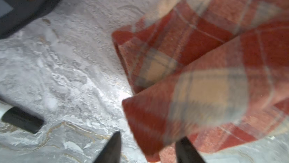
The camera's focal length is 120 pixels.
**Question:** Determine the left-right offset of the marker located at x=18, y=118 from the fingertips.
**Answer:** Left 15.0 cm.

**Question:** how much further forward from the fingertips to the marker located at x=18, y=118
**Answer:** 3.5 cm.

